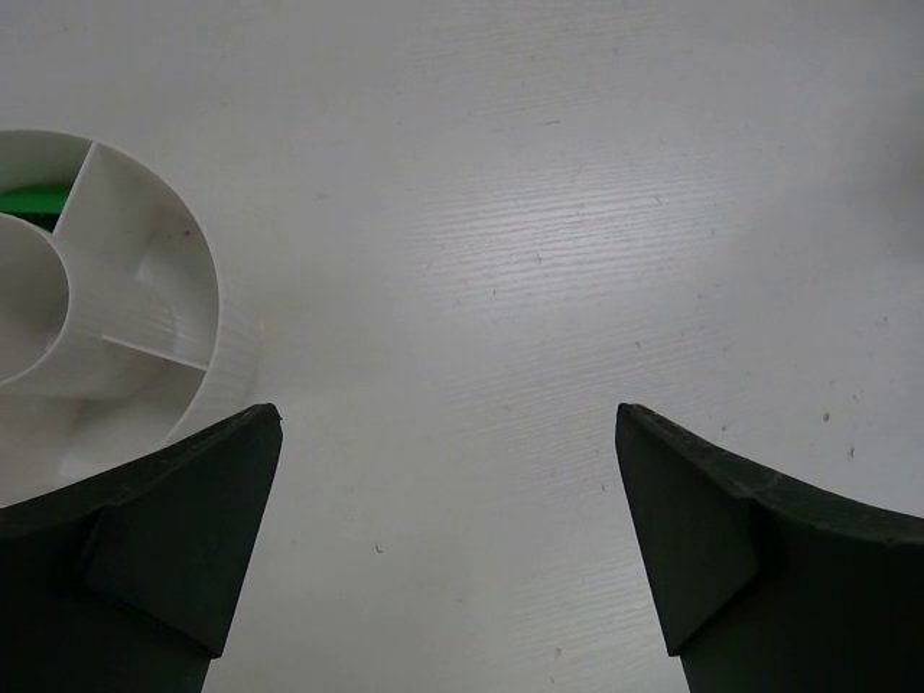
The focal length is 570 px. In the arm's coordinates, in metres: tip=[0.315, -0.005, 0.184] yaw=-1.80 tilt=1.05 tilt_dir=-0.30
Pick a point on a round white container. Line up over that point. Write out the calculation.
Round white container: at (188, 311)
Going straight down, the gripper lands at: (419, 430)
Offset right in the picture ≈ -0.120 m
Offset up in the picture ≈ 0.059 m
Picture right, in the arm's axes = (cos(yaw), sin(yaw)) = (cos(-1.80), sin(-1.80)) = (-0.227, -0.974)
Picture up, in the arm's axes = (-sin(yaw), cos(yaw)) = (0.974, -0.227)
Move = offset right × picture right + offset up × picture up = -0.120 × (-0.227, -0.974) + 0.059 × (0.974, -0.227) = (0.085, 0.103) m
New position = tip + move = (0.315, -0.005) + (0.085, 0.103) = (0.400, 0.098) m
Distance to move = √(0.085² + 0.103²) = 0.134 m
Lined up to begin with (within 0.02 m)? 0.134 ≥ 0.02, so no
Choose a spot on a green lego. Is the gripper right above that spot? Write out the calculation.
Green lego: at (32, 202)
Going straight down, the gripper lands at: (419, 430)
Offset right in the picture ≈ -0.175 m
Offset up in the picture ≈ 0.099 m
Picture right, in the arm's axes = (cos(yaw), sin(yaw)) = (cos(-1.80), sin(-1.80)) = (-0.227, -0.974)
Picture up, in the arm's axes = (-sin(yaw), cos(yaw)) = (0.974, -0.227)
Move = offset right × picture right + offset up × picture up = -0.175 × (-0.227, -0.974) + 0.099 × (0.974, -0.227) = (0.136, 0.148) m
New position = tip + move = (0.315, -0.005) + (0.136, 0.148) = (0.451, 0.143) m
Distance to move = √(0.136² + 0.148²) = 0.201 m
Lined up (within 0.02 m)? 0.201 ≥ 0.02, so no
